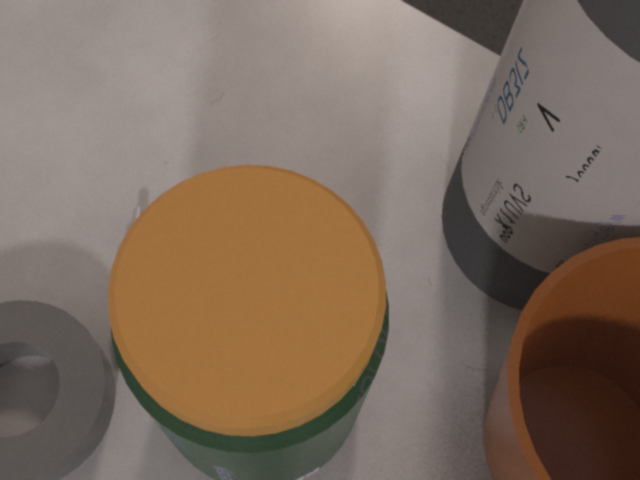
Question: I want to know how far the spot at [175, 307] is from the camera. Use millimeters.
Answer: about 189mm

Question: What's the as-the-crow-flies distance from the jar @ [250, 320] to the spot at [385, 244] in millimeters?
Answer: about 137mm

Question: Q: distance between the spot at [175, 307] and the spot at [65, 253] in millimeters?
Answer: about 139mm

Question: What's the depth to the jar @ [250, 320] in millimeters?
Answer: about 188mm

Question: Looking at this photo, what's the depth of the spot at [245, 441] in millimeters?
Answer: about 195mm

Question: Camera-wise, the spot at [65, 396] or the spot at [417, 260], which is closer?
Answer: the spot at [65, 396]

